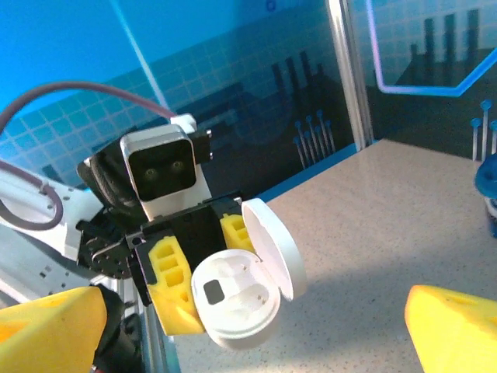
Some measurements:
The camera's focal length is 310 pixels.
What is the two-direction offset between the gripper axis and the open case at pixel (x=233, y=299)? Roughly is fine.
left by 1 centimeter, down by 4 centimeters
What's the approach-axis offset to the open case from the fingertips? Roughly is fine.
4 centimeters
